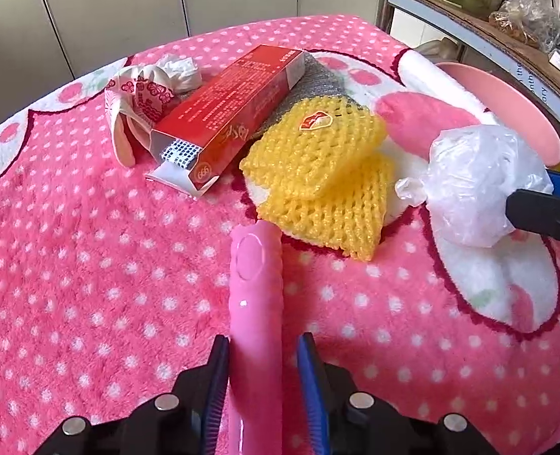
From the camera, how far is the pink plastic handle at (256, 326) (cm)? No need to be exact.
12 centimetres or so.

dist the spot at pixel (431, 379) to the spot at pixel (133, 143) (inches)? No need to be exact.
Looks like 9 inches.

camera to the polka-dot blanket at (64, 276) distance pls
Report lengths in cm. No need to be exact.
It's 15 centimetres away.

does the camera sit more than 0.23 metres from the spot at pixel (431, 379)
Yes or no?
No.

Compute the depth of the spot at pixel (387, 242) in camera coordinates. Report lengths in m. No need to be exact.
I'd say 0.17 metres.

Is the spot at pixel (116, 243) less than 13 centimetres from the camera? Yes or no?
No.

